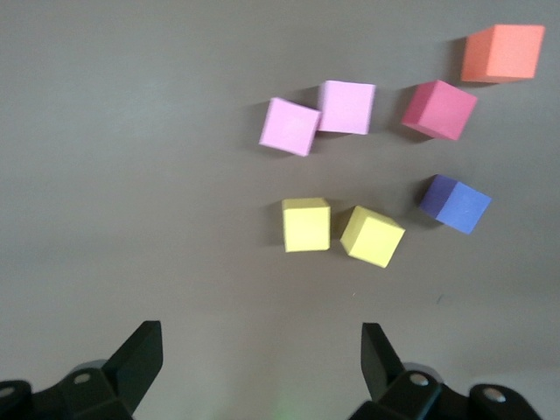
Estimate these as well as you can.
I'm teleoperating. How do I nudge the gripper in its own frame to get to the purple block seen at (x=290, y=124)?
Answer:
right by 0.8 inches; up by 6.0 inches; forward by 11.3 inches
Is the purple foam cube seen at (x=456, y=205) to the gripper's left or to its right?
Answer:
right
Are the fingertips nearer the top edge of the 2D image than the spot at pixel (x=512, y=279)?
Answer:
no
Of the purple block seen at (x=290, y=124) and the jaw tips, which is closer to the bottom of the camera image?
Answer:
the jaw tips
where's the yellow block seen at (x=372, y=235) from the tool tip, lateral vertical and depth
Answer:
right by 5.4 inches; up by 0.1 inches; forward by 12.6 inches
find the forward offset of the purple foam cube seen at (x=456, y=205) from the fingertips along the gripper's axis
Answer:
around 12.5 inches
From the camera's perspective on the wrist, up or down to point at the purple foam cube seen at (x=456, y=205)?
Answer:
up
